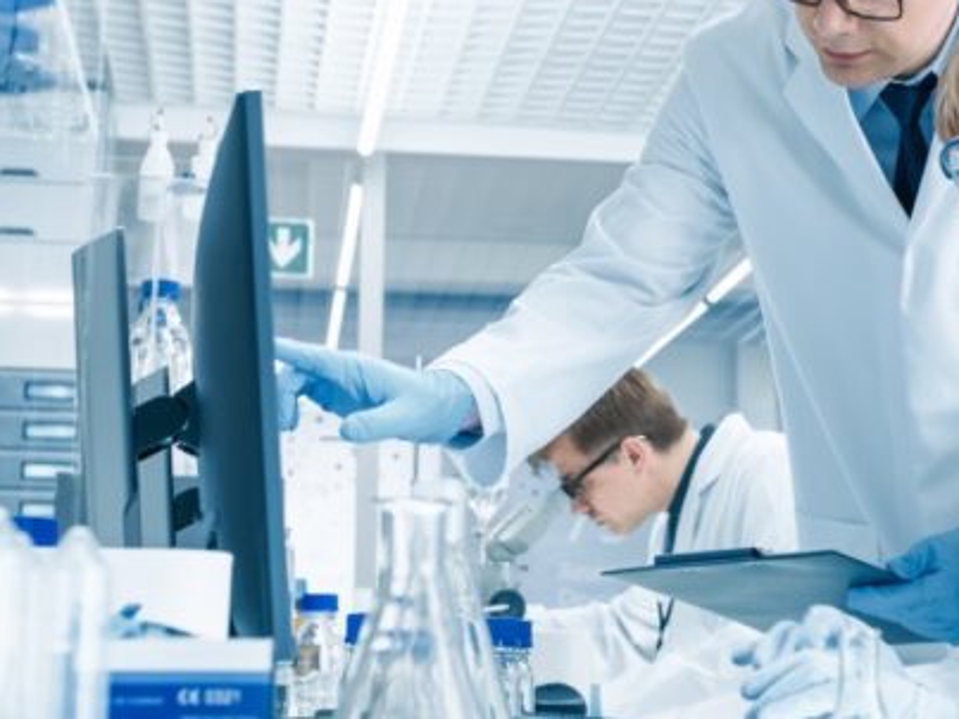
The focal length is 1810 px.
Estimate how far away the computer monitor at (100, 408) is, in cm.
137.8
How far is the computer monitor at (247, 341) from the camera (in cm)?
115.4
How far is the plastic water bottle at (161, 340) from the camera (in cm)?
170.8
